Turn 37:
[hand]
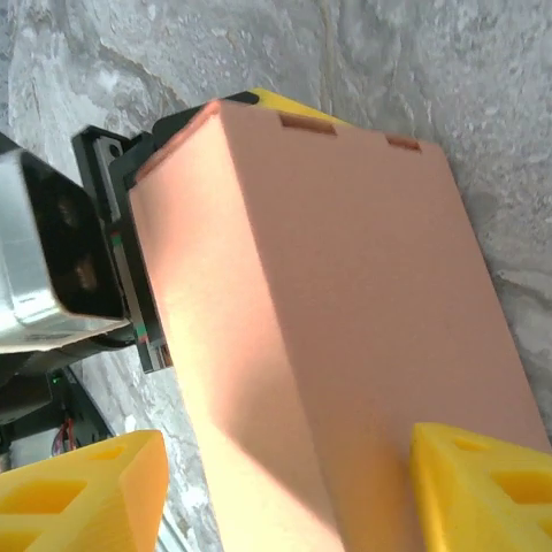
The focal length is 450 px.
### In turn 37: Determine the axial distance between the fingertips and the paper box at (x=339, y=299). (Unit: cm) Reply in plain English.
The axial distance from the jaws to the paper box at (x=339, y=299) is 2.0 cm.

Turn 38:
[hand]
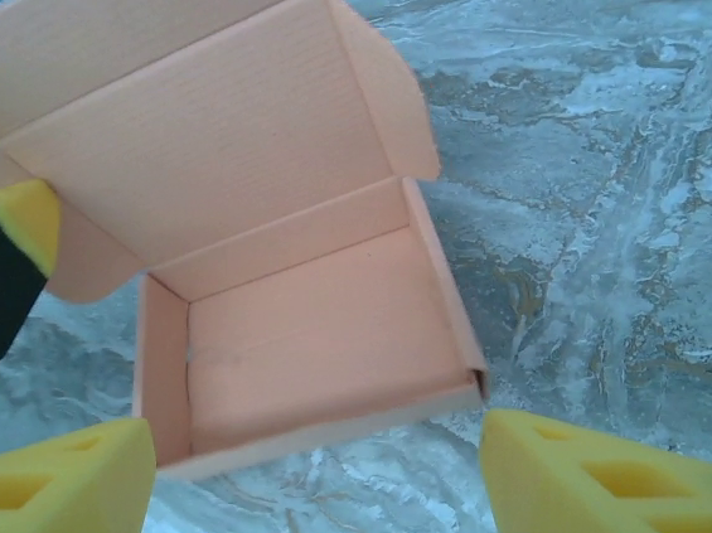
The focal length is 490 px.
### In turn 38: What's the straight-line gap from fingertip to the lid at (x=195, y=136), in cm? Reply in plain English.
The gap from the gripper tips to the lid at (x=195, y=136) is around 14.4 cm.

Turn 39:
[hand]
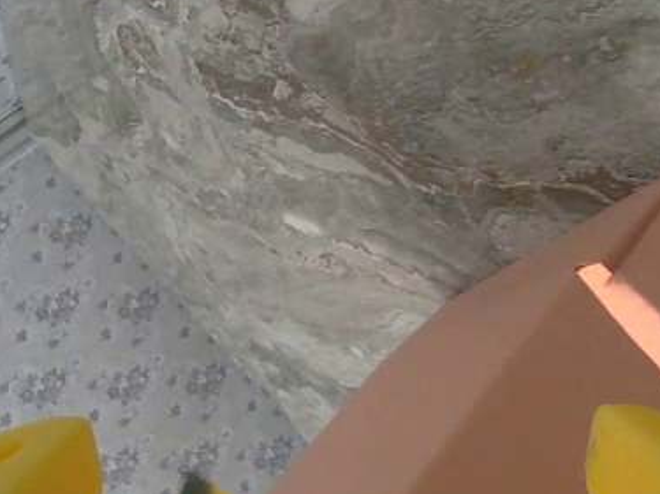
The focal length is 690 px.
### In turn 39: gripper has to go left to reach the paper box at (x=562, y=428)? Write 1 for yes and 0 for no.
0

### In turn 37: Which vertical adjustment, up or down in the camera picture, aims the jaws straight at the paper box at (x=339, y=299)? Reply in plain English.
As shown by the wrist cam, the gripper reaches the paper box at (x=339, y=299) in aim by moving up.

